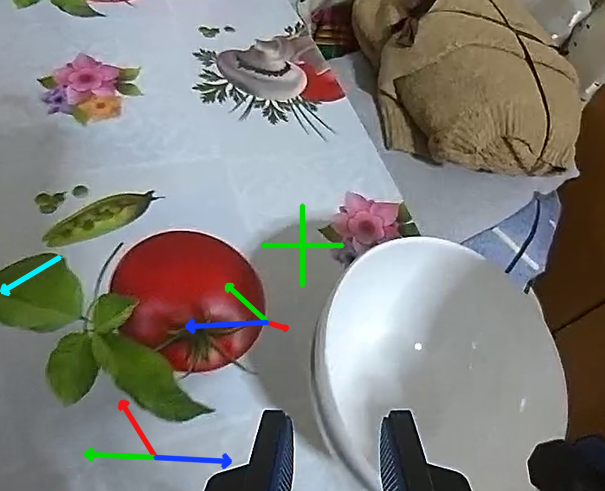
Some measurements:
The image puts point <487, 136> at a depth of 494mm.
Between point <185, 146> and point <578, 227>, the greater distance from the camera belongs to point <578, 227>.
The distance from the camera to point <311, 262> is 259mm.
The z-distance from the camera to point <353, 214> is 283mm.
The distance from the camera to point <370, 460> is 160mm.
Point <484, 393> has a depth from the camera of 213mm.
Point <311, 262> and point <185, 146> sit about 89mm from each other.
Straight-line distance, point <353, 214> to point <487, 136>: 277mm.
